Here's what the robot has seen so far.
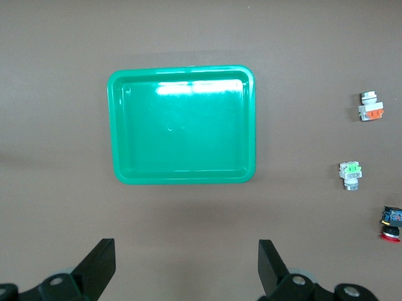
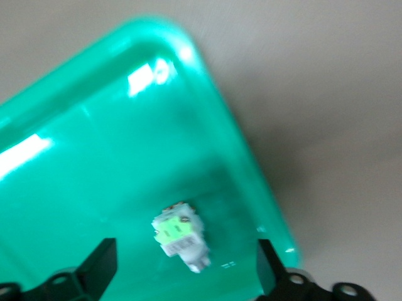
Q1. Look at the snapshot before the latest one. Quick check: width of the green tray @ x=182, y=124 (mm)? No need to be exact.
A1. 331

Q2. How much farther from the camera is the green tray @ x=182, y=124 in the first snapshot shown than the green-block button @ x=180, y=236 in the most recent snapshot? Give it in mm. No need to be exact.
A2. 359

